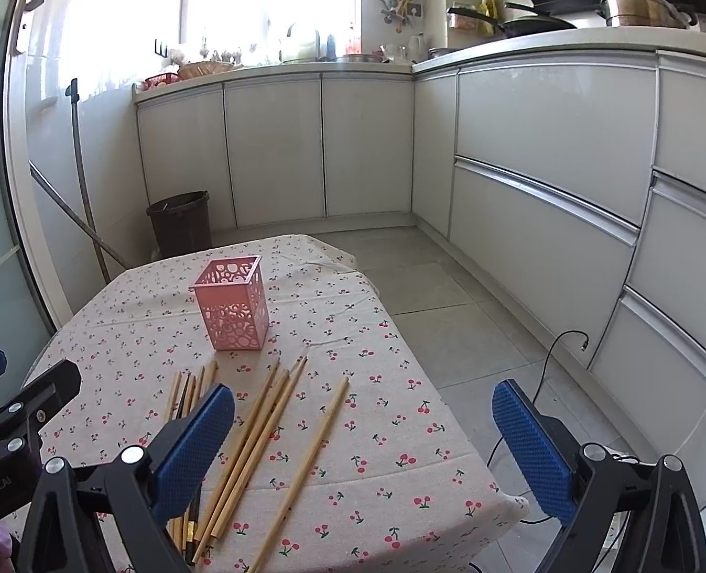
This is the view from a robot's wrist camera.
Q: camera to the point at (325, 165) distance pls
Round it. Tell me briefly.
A: I'd say 1.31 m.
Q: the depth at the point at (126, 255)? Round it. Tell me briefly.
A: The depth is 0.98 m.
Q: Which one is closer up, the point at (533, 340) or the point at (150, 145)? Tell me briefly.
A: The point at (533, 340) is closer to the camera.
Q: How far is the point at (251, 233) from where the picture was taken? Round it. Tell me briefly.
A: Around 1.40 m.
